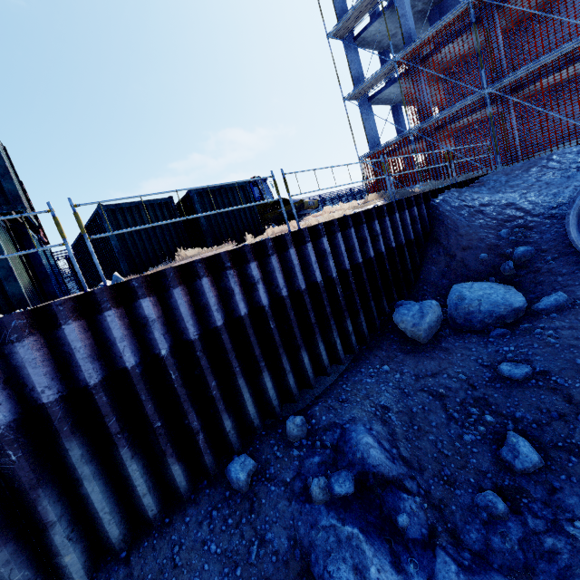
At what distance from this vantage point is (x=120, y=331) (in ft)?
14.0

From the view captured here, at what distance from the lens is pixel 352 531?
3934 mm

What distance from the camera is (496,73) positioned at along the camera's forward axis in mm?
13547

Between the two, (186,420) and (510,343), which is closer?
(186,420)

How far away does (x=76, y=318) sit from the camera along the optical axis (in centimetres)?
405

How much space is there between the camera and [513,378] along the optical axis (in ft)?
16.7

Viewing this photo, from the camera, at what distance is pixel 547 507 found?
3736mm

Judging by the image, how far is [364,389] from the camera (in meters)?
6.00

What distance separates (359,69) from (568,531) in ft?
82.8

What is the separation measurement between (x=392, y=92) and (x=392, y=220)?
58.1 feet

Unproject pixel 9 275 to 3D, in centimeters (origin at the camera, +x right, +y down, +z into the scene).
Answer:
(-609, -31, 630)

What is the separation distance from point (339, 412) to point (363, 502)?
4.78 ft

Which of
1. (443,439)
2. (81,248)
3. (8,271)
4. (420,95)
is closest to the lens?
(443,439)

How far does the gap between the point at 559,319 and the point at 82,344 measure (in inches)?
325

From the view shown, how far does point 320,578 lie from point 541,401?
423 cm

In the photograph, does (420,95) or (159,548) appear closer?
(159,548)

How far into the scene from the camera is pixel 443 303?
7699mm

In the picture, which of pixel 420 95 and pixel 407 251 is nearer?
pixel 407 251

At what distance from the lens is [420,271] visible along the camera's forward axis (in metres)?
8.67

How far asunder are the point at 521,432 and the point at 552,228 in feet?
19.7

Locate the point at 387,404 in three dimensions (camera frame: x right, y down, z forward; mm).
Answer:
(1862, 2191, 5543)

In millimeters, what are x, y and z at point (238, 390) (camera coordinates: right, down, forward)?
(-946, 1851, 5359)

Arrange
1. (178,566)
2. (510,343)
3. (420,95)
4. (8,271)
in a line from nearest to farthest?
(178,566) → (510,343) → (8,271) → (420,95)
